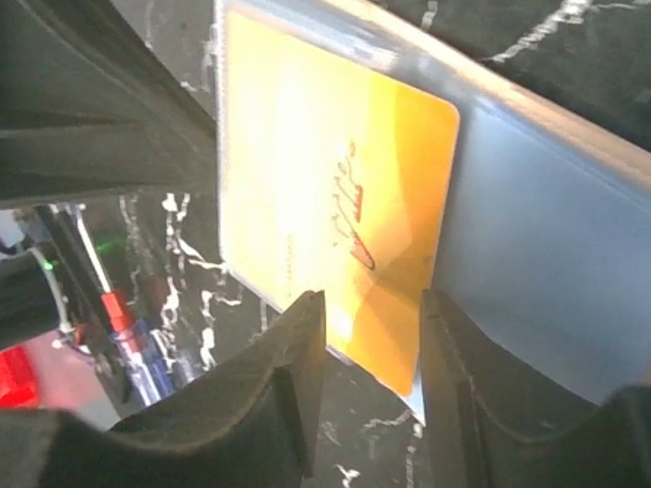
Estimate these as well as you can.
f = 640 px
I'm trying to tell which is farther from the camera, the spot at pixel column 2, row 374 or the spot at pixel column 498, row 92.
1: the spot at pixel column 498, row 92
2: the spot at pixel column 2, row 374
2
I'm trying to tell which is farther from the camera, the spot at pixel column 239, row 34 or the spot at pixel column 436, row 103.
1: the spot at pixel column 239, row 34
2: the spot at pixel column 436, row 103
1
I'm trying to tell which is farther from the camera, the spot at pixel column 152, row 384 or the spot at pixel column 388, row 285.
1: the spot at pixel column 152, row 384
2: the spot at pixel column 388, row 285
1
